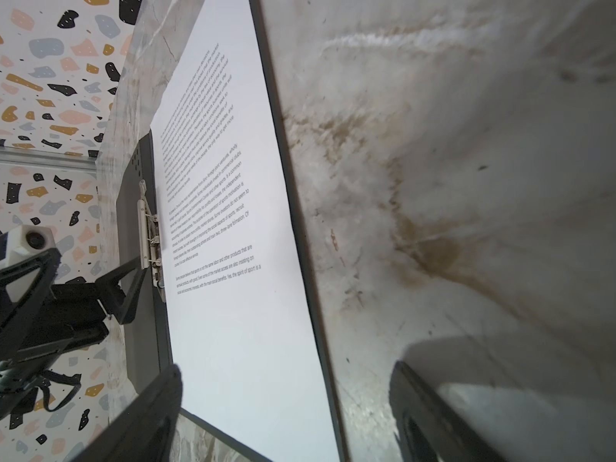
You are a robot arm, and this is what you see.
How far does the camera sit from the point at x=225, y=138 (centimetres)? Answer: Close to 18.1 centimetres.
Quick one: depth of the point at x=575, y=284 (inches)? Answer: The camera is 2.7 inches from the point at x=575, y=284.
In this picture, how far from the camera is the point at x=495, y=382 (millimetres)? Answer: It's 79 millimetres away.
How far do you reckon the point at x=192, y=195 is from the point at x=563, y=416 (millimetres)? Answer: About 238 millimetres, straight-line.
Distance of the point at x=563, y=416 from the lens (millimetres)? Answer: Roughly 70 millimetres.
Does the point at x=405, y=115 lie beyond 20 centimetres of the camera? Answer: No
